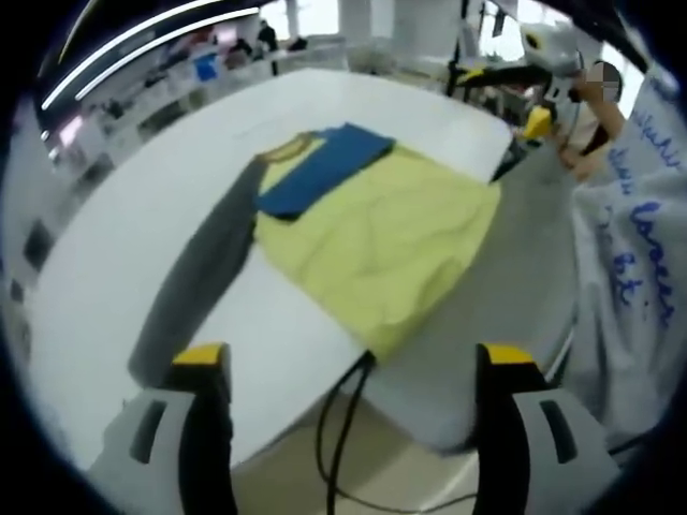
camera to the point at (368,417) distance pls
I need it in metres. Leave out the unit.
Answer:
0.183
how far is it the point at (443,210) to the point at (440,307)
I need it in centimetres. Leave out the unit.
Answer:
16.1
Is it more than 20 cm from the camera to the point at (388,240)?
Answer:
Yes
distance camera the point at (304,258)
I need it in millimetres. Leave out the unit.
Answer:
287
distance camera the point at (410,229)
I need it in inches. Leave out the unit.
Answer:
12.4
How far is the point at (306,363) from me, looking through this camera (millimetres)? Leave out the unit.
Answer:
218
